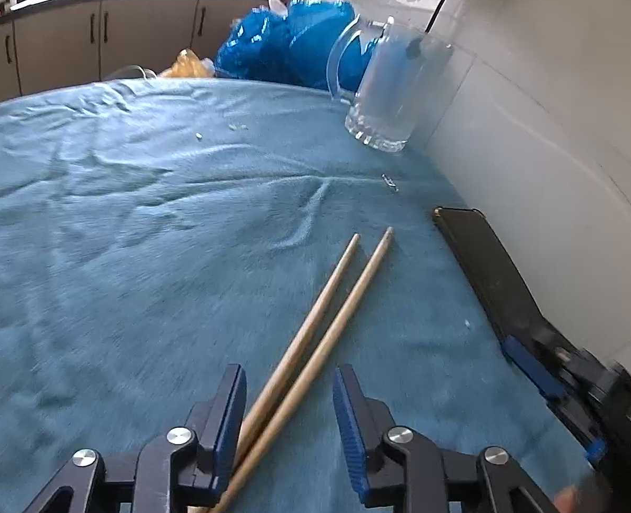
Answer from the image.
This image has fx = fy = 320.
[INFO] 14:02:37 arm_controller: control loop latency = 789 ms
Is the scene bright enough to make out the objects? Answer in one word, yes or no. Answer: Yes
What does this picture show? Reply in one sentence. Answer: A robot gripper is positioned around a pair of wooden sticks on a blue cloth, with a clear mug, a blue plastic bag and another gripper-like device further away.
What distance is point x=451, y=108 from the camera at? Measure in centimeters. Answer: 47.2 cm
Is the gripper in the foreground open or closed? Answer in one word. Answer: Open
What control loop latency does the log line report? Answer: 789 ms
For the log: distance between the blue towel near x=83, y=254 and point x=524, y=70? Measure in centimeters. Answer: 54.1 cm
